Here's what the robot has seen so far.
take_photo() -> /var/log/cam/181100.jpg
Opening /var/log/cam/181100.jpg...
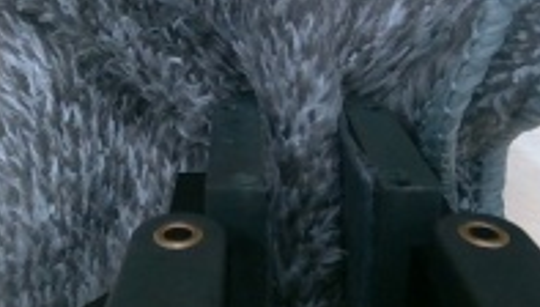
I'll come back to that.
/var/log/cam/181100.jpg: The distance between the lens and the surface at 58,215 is 103 mm.
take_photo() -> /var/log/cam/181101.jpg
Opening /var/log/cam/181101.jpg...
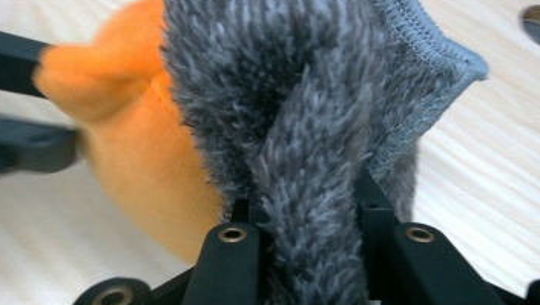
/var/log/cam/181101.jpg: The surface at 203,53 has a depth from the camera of 79 mm.
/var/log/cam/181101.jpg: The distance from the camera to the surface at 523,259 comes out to 191 mm.
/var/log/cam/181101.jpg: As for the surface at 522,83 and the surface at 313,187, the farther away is the surface at 522,83.
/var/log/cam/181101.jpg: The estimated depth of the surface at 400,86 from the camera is 103 mm.
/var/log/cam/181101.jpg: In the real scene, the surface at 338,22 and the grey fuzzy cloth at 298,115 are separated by 21 mm, point to point.
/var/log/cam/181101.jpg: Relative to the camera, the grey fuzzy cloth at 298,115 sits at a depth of 72 mm.
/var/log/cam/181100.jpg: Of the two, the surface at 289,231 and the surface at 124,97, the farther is the surface at 124,97.
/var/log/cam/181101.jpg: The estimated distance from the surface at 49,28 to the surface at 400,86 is 255 mm.
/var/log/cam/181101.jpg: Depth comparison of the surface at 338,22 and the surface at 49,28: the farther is the surface at 49,28.
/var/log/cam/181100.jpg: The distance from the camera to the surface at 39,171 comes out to 106 mm.
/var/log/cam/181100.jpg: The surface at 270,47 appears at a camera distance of 101 mm.
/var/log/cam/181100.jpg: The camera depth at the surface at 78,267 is 102 mm.
